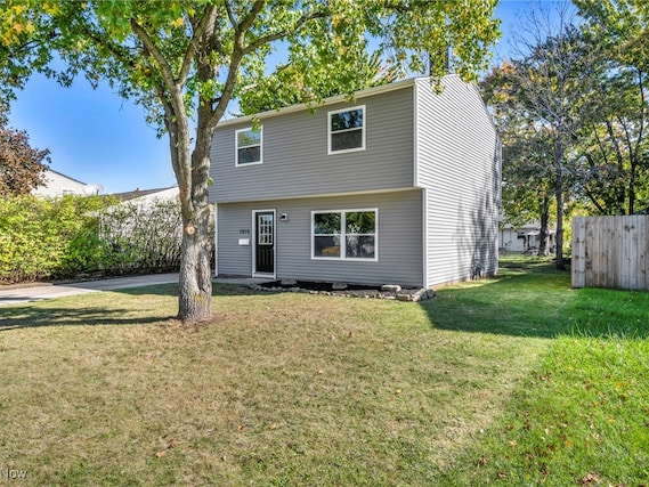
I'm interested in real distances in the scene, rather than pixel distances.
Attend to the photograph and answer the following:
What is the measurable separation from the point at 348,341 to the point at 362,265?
218 inches

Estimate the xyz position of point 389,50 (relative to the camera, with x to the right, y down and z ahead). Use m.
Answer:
(1.37, -4.04, 8.13)

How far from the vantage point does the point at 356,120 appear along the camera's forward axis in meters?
10.4

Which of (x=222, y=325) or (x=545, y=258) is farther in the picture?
(x=545, y=258)

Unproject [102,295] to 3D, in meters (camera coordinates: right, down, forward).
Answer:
(-5.25, 1.24, 9.24)

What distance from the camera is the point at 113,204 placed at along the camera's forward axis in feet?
44.1

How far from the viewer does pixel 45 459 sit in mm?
2690

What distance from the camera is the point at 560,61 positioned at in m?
14.6

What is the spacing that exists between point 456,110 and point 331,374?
392 inches

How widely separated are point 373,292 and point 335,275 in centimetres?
213

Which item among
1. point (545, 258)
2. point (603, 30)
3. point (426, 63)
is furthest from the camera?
point (545, 258)

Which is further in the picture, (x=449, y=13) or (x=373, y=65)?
(x=373, y=65)

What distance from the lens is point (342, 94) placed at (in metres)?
10.2

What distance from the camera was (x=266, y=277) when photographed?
12677 mm

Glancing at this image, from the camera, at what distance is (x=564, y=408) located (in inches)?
126

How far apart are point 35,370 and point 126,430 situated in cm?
203

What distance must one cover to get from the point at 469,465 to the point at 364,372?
1715 millimetres

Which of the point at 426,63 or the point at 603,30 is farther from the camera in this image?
the point at 603,30

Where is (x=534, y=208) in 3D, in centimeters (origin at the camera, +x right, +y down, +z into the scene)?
(1458, -245, 2682)

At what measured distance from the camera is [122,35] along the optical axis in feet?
13.5

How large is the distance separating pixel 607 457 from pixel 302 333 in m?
3.83

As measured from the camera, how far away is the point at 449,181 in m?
11.1

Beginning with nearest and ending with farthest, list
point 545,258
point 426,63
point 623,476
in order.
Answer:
1. point 623,476
2. point 426,63
3. point 545,258
